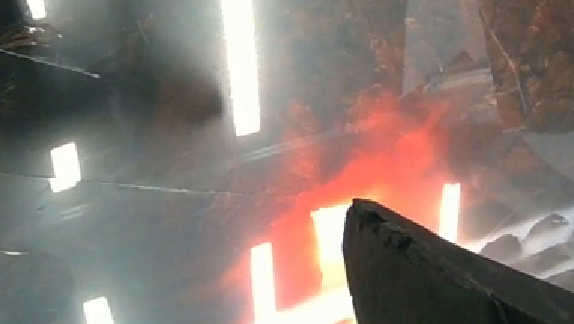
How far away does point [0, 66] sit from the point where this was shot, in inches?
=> I'd estimate 5 inches.
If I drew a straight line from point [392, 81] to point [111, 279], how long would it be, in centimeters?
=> Close to 10 centimeters.
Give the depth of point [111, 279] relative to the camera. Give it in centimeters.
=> Close to 18 centimeters.
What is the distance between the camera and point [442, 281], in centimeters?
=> Roughly 11 centimeters.
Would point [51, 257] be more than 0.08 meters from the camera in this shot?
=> Yes
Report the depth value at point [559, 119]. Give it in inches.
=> Its depth is about 10 inches.
